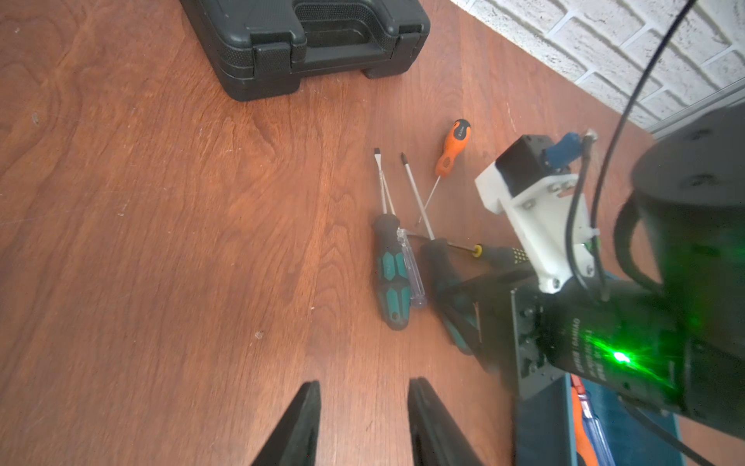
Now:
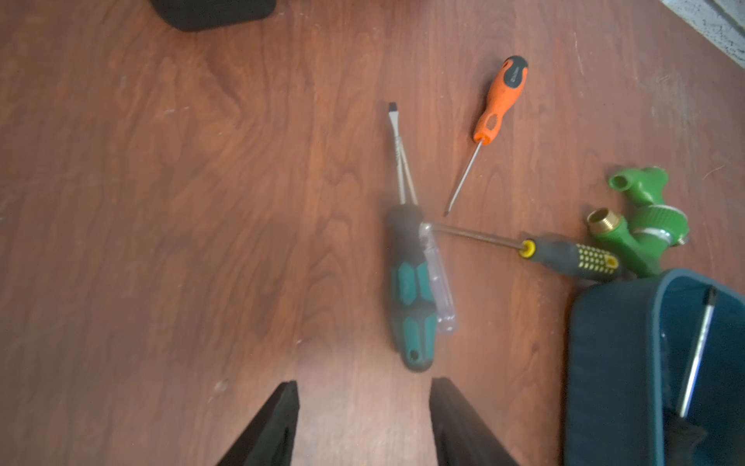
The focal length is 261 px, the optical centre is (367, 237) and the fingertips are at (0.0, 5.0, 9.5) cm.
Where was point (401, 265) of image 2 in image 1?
[384, 254]
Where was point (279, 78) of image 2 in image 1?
[300, 131]
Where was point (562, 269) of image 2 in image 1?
[503, 265]
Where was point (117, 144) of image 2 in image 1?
[195, 170]
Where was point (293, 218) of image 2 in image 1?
[309, 223]
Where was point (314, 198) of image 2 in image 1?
[323, 210]
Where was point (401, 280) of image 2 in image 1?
[384, 264]
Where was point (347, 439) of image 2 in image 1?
[347, 382]
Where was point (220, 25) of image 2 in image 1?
[263, 97]
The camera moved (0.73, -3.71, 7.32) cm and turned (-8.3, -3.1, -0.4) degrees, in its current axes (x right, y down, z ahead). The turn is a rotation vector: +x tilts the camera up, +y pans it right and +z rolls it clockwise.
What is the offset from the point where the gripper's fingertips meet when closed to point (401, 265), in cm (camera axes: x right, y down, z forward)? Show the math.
Match in image 1: (384, 254)
Lens distortion: small
Corrected for the turn = (384, 254) rotated by (8.3, 3.1, 0.4) degrees = (398, 216)
Shift in y = 216 − 265 = -49 px
Pixels from centre = 216 − 237 = -21 px
Depth = (focal length × move down − pixels from centre × move ahead) ÷ shift = (261 × (-3.71) − (-21) × 7.32) ÷ (-49) = (-968.31 − (-153.72)) ÷ (-49) = -814.59 ÷ (-49) = 16.6 cm
Right of the camera = (x − centre x) × depth ÷ focal length = (401 − 367) × 16.6 ÷ 261 = 2.2 cm
Down from the camera = (y − centre y) × depth ÷ focal length = (265 − 237) × 16.6 ÷ 261 = 1.8 cm
Offset = (right, down, depth) − fingertips = (2.2, 1.8, 16.6) − (0.0, 5.0, 9.5) = (2.2, -3.2, 7.1) cm
Between the fingers? no
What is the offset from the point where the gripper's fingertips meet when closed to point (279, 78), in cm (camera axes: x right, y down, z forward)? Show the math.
Match in image 1: (300, 131)
Lens distortion: small
Corrected for the turn = (300, 131) rotated by (8.3, 3.1, 0.4) degrees = (311, 85)
Shift in x = 311 − 279 = 32 px
Pixels from centre = 311 − 367 = -56 px
Depth = (focal length × move right − pixels from centre × move ahead) ÷ shift = (261 × 0.73 − (-56) × 7.32) ÷ 32 = (190.53 − (-409.92)) ÷ 32 = 600.45 ÷ 32 = 18.8 cm
Right of the camera ≈ -6.4 cm
Down from the camera ≈ -10.7 cm
Offset = (right, down, depth) − fingertips = (-6.4, -10.7, 18.8) − (0.0, 5.0, 9.5) = (-6.4, -15.7, 9.3) cm
Between the fingers? no
